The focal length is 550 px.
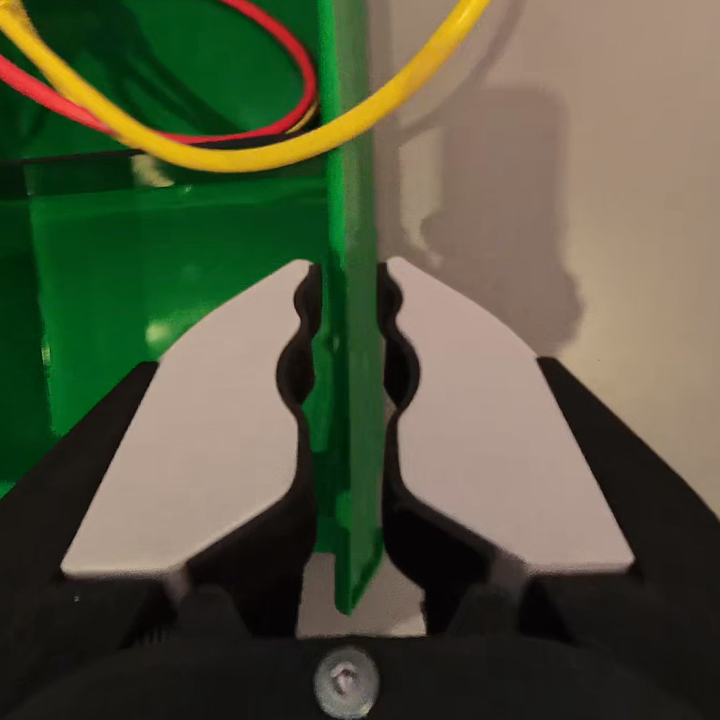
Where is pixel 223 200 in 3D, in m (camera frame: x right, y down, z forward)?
(-0.064, -0.077, 0.251)

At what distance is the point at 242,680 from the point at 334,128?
0.369 ft

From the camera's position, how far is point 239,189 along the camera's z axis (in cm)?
24.9

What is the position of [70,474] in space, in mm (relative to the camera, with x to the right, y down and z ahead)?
(-39, 15, 77)

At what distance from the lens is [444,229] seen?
231mm

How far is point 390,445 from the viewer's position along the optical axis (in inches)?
3.23

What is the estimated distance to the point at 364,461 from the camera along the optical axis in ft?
0.569

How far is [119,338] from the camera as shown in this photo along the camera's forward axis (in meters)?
0.280

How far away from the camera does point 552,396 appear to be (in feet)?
0.294

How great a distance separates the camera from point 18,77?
0.520 feet

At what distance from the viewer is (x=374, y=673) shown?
0.055 m

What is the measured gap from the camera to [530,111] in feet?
0.700

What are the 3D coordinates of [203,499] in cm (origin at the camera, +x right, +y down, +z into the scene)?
(-2.0, 1.7, 7.4)
